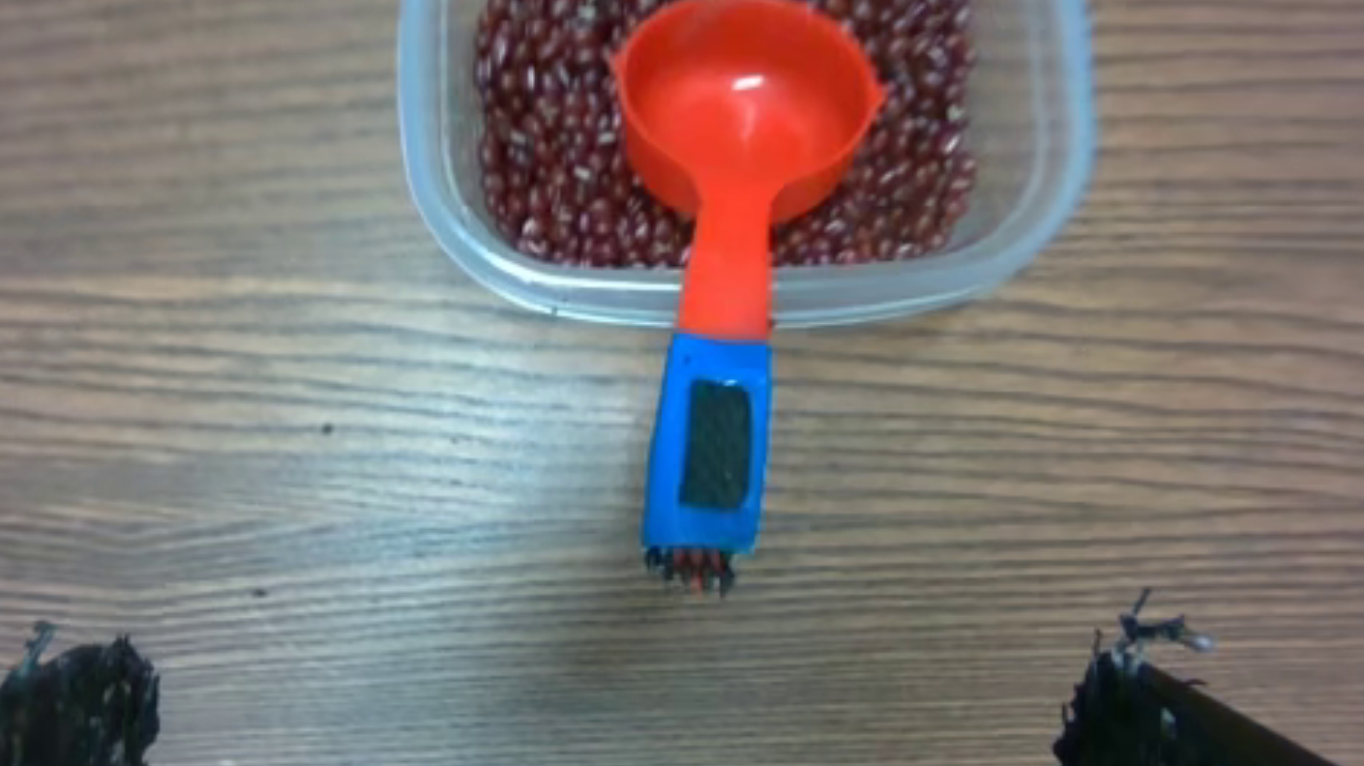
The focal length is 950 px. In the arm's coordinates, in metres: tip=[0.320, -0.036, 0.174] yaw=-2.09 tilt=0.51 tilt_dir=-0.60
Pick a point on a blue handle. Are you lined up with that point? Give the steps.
Blue handle: pixel (706, 462)
Where the gripper would land: (593, 518)
Error right in the picture ~ 0.021 m
Error up in the picture ~ 0.020 m
Picture right, in the arm's axes = (cos(yaw), sin(yaw)) = (cos(-2.09), sin(-2.09)) = (-0.496, -0.868)
Picture up, in the arm's axes = (-sin(yaw), cos(yaw)) = (0.868, -0.496)
Move = error right * picture right + error up * picture up = 0.021 * (-0.496, -0.868) + 0.020 * (0.868, -0.496) = (0.007, -0.028) m
Target = tip + move = (0.320, -0.036) + (0.007, -0.028) = (0.327, -0.064) m
Length of the move = sqrt(0.007**2 + (-0.028)**2) = 0.029 m
Lined up (within 0.02 m)? 0.029 >= 0.02, so no
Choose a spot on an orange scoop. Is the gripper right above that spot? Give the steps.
Orange scoop: pixel (753, 97)
Where the gripper would land: (593, 518)
Error right in the picture ~ 0.043 m
Error up in the picture ~ 0.118 m
Picture right, in the arm's axes = (cos(yaw), sin(yaw)) = (cos(-2.09), sin(-2.09)) = (-0.496, -0.868)
Picture up, in the arm's axes = (-sin(yaw), cos(yaw)) = (0.868, -0.496)
Move = error right * picture right + error up * picture up = 0.043 * (-0.496, -0.868) + 0.118 * (0.868, -0.496) = (0.081, -0.096) m
Target = tip + move = (0.320, -0.036) + (0.081, -0.096) = (0.401, -0.132) m
Length of the move = sqrt(0.081**2 + (-0.096)**2) = 0.126 m
Lined up (within 0.02 m)? 0.126 >= 0.02, so no
